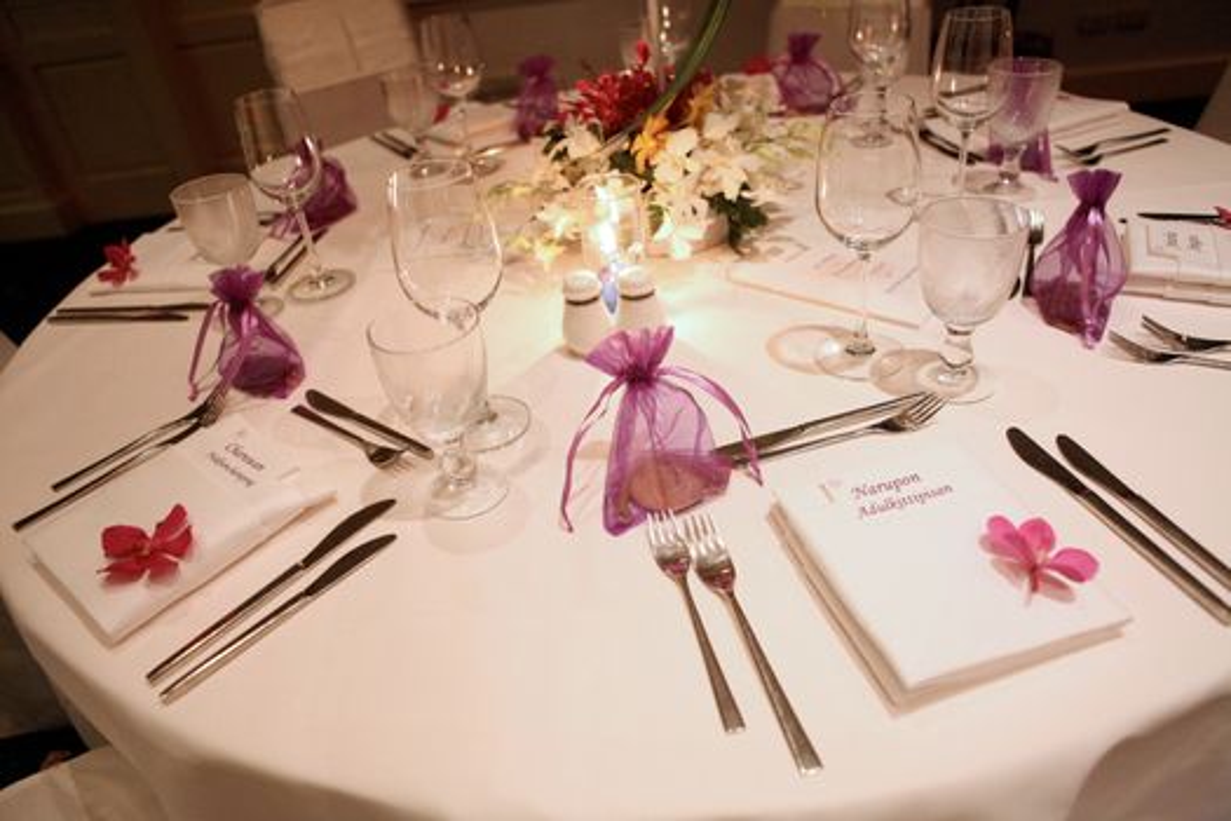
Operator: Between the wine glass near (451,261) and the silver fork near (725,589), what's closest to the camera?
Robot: the silver fork
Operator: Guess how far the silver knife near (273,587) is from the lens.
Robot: 60.5 centimetres
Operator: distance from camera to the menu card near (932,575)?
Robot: 54.6 centimetres
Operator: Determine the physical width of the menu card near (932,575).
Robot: 11.6 centimetres
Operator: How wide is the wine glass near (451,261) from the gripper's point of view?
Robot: 7.4 centimetres
